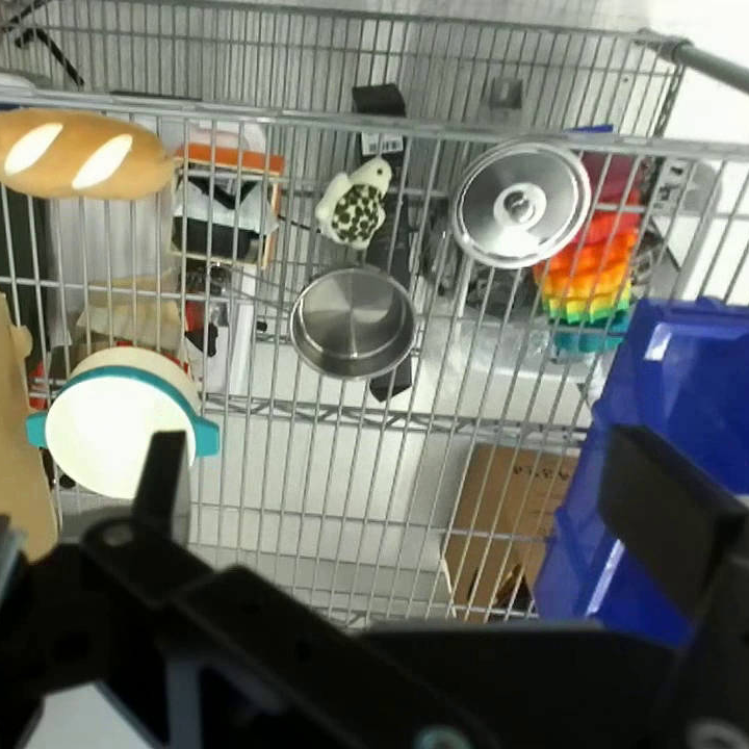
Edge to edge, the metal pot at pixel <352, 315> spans 3.9 inches.
